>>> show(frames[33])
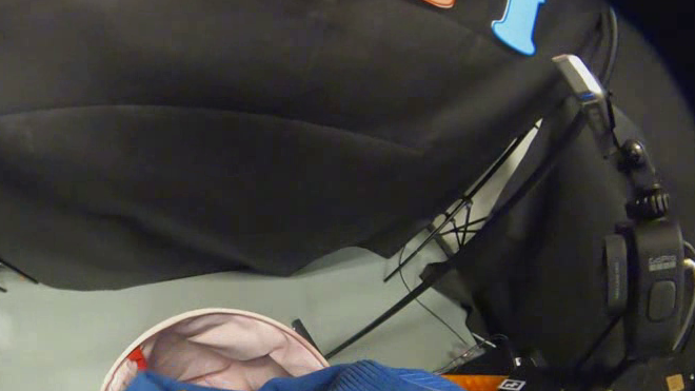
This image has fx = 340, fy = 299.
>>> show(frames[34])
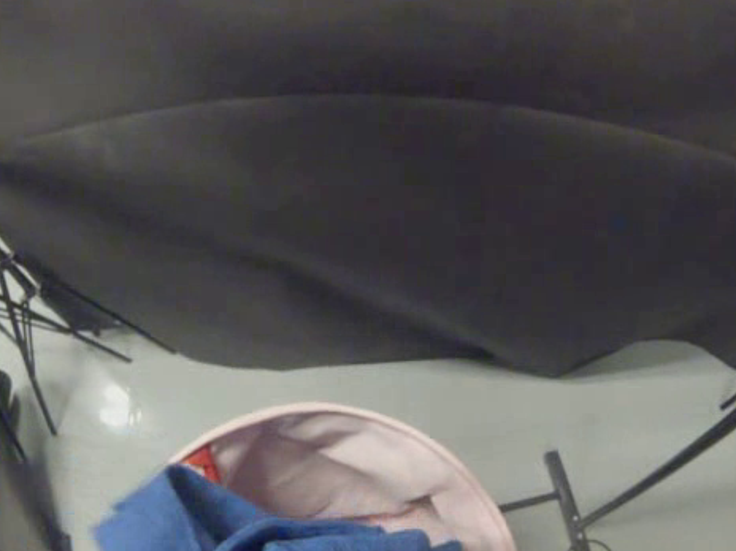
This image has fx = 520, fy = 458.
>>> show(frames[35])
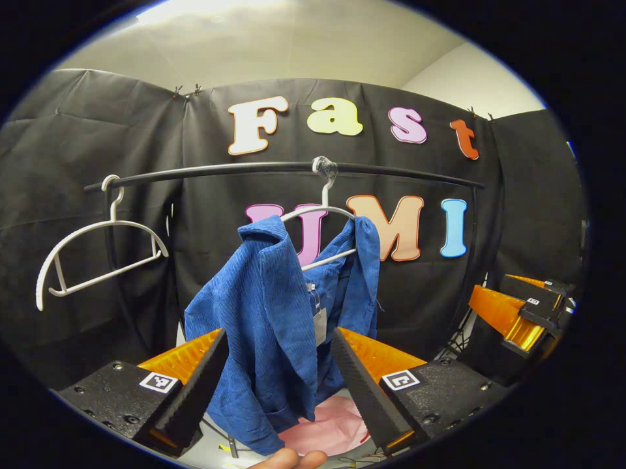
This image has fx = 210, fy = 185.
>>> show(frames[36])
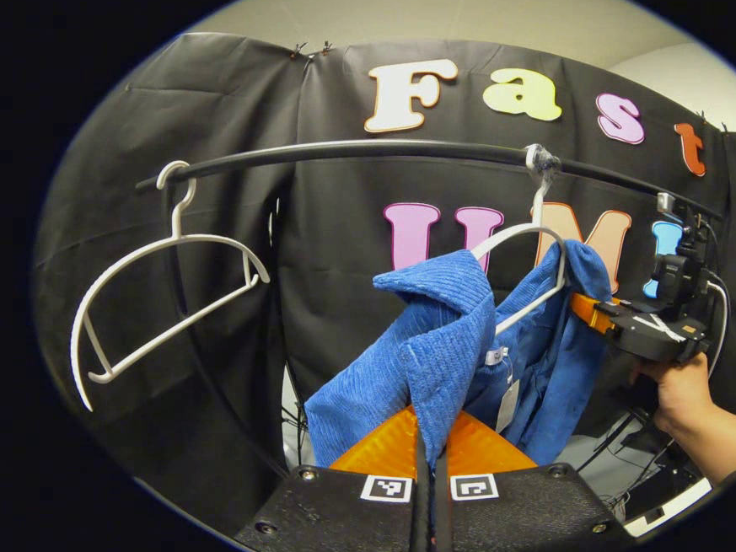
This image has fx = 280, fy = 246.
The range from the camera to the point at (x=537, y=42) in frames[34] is 455 mm.
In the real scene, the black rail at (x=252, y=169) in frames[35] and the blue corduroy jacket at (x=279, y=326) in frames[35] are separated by 236 mm, point to point.
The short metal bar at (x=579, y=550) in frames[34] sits 760 mm from the camera.
